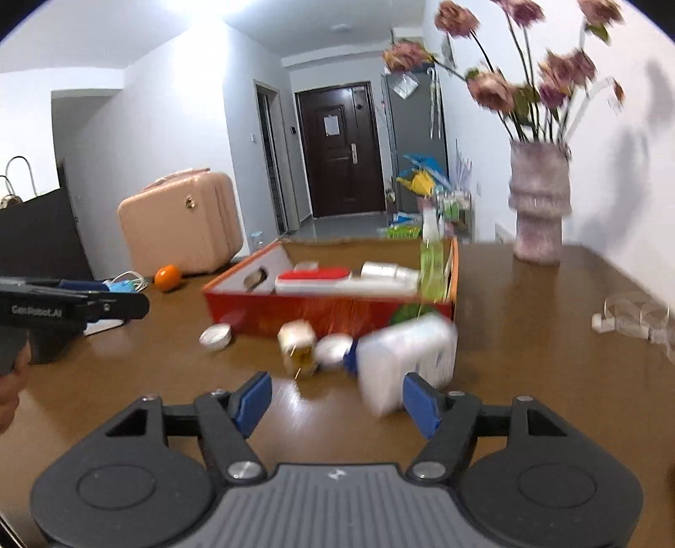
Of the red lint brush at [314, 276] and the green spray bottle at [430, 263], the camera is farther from the red lint brush.
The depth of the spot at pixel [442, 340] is 10.1 inches.
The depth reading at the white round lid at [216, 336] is 15.6 inches.
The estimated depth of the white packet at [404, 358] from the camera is 9.6 inches.
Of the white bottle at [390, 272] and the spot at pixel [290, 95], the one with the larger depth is the spot at pixel [290, 95].
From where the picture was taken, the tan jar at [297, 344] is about 12.4 inches away.
